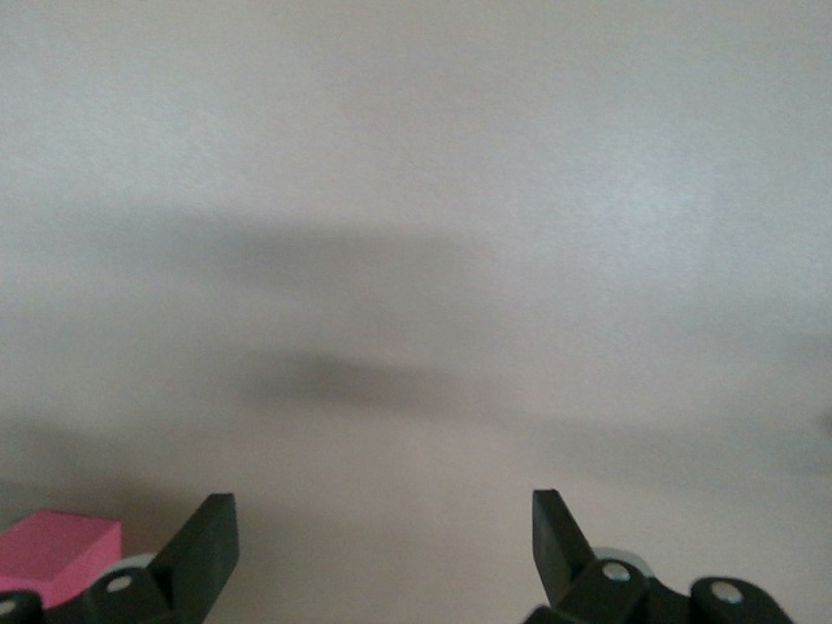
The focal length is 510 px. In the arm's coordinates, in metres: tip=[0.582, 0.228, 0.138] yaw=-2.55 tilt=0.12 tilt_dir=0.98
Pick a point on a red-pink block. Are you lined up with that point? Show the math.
Red-pink block: at (53, 553)
Going straight down, the gripper lands at: (424, 375)
Error right in the image ≈ -0.219 m
Error up in the image ≈ -0.101 m
Image right, in the arm's axes = (cos(yaw), sin(yaw)) = (cos(-2.55), sin(-2.55)) = (-0.830, -0.558)
Image up, in the arm's axes = (-sin(yaw), cos(yaw)) = (0.558, -0.830)
Move = error right × image right + error up × image up = -0.219 × (-0.830, -0.558) + (-0.101) × (0.558, -0.830) = (0.125, 0.206) m
Goal = tip + move = (0.582, 0.228) + (0.125, 0.206) = (0.707, 0.434) m
Length of the move = √(0.125² + 0.206²) = 0.241 m
Lined up (within 0.02 m)? 0.241 ≥ 0.02, so no
